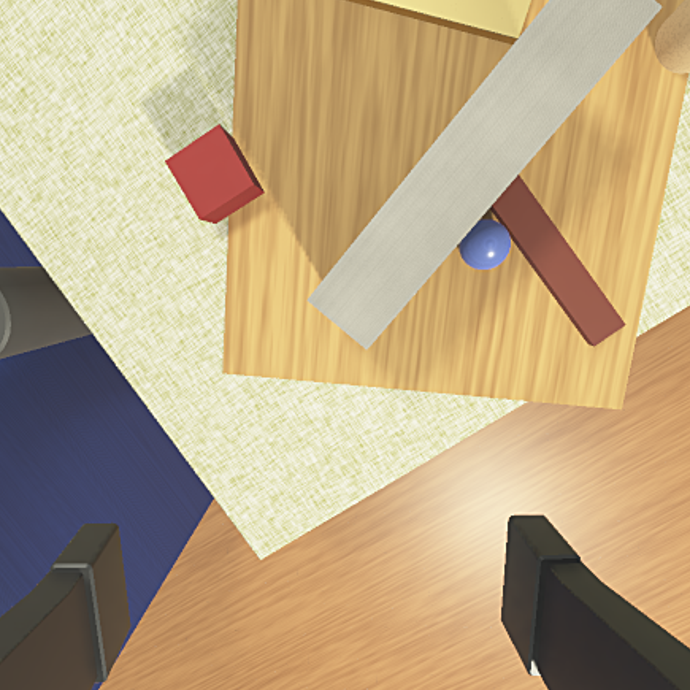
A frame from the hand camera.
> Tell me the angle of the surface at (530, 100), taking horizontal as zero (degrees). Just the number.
0
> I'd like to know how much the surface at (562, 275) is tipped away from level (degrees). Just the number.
0
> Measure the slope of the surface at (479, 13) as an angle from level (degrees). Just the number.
0
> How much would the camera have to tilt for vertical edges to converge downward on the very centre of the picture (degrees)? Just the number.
9
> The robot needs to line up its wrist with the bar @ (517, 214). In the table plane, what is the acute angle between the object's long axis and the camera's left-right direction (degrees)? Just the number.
52
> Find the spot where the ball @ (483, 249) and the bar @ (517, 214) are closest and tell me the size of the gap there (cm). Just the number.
0.5
